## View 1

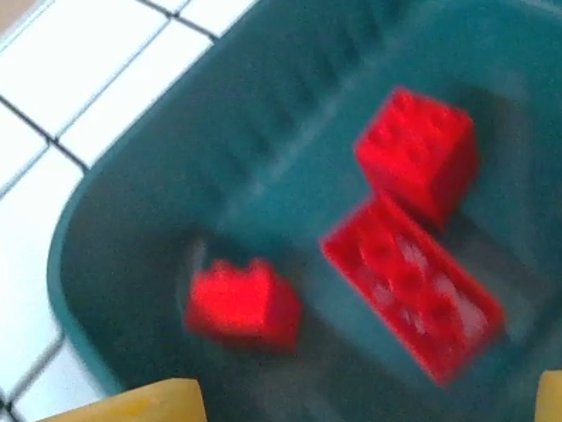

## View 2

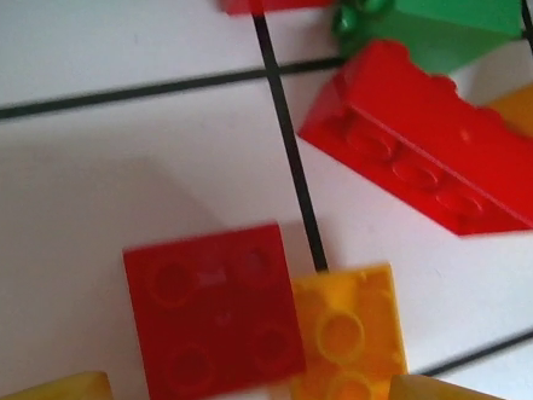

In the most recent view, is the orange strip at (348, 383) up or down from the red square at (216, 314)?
Down.
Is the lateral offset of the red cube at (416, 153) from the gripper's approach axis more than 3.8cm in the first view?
No.
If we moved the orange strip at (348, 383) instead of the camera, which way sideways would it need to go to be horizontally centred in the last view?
Left.
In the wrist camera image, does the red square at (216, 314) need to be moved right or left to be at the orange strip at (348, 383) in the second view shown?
Right.
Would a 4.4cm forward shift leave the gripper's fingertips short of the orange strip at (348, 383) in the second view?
No.
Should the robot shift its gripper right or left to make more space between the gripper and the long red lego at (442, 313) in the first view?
Left.
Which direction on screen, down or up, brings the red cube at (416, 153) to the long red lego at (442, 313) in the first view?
Down.
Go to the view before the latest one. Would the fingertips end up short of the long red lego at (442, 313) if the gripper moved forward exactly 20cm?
No.
